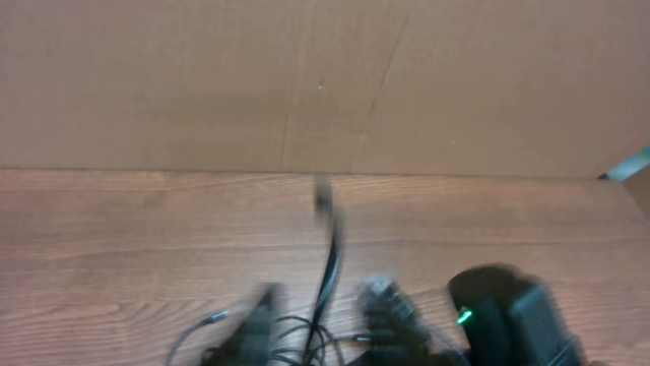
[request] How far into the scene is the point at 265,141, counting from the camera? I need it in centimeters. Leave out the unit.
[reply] 61.7
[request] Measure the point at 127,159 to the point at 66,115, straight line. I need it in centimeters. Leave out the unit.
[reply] 12.1
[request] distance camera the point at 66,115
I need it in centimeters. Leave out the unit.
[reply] 52.2
